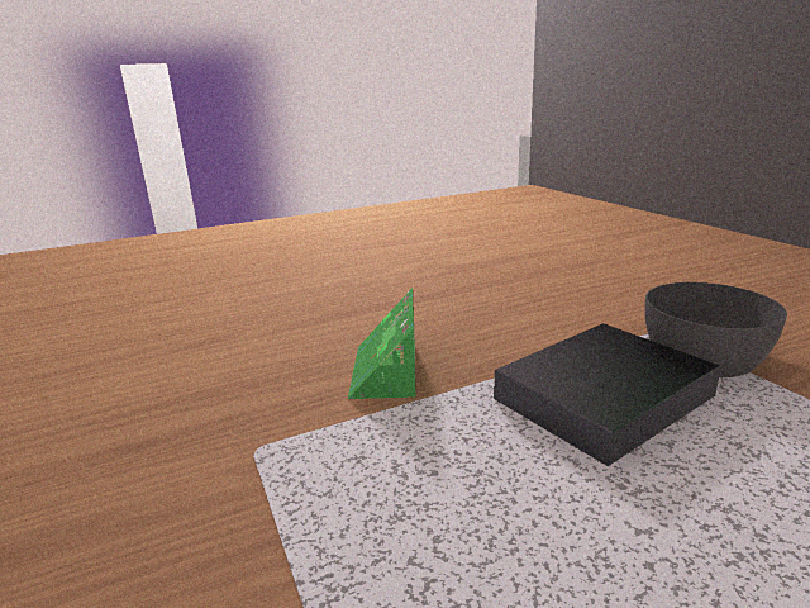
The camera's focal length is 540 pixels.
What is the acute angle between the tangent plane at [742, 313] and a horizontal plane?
~78 deg
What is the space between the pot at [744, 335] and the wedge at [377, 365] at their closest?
~22.9 centimetres
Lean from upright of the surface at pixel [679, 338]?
~9 deg
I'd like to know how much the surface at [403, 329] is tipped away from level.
~48 deg
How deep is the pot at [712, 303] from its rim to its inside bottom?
~5.4 centimetres
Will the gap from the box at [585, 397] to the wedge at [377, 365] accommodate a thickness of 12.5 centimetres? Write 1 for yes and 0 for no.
0
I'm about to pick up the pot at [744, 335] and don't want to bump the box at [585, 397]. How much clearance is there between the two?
~0.9 centimetres
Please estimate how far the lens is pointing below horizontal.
~22 deg
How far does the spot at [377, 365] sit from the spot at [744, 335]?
~32.0 centimetres
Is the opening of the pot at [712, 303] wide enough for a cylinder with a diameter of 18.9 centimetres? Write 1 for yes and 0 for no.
0
